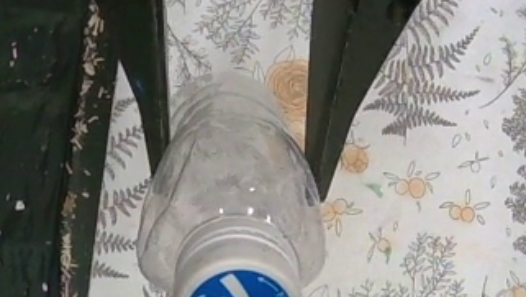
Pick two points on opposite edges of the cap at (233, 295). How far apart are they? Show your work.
Physical span ≈ 2.8 cm
Edges: (174, 295), (300, 295)
Span in pixels = 300 - 174 = 126 px
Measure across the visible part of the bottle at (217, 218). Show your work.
Physical span ≈ 5.5 cm
Edges: (145, 198), (323, 249)
Span in pixels = √((323 - 145)² + (249 - 198)²) = 185 px
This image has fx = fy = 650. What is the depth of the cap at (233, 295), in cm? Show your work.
Distance = focal length · physical span / span in pixels = 650 · 2.8 / 126 = 14.4 cm
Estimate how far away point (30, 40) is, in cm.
40.6
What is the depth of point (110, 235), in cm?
39.3
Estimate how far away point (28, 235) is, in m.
0.395
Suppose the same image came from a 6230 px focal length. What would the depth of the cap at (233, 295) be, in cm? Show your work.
Distance = focal length · physical span / span in pixels = 6230 · 2.8 / 126 = 138.4 cm
